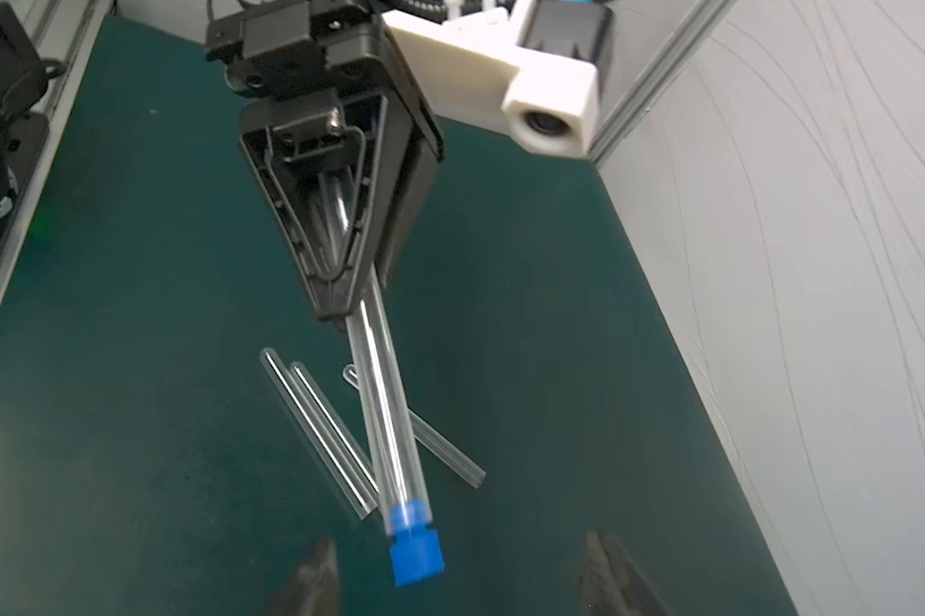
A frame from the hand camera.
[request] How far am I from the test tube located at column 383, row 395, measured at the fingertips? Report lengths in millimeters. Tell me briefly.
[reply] Close to 88 mm.
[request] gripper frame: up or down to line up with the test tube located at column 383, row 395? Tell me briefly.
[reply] The gripper should go down.
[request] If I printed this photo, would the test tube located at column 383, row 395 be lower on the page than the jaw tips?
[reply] No.
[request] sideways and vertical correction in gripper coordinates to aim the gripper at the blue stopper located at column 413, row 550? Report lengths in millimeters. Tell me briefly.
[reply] It's 14 mm to the left and 58 mm down.
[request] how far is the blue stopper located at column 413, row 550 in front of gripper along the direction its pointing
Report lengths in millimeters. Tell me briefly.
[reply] Around 46 mm to go.
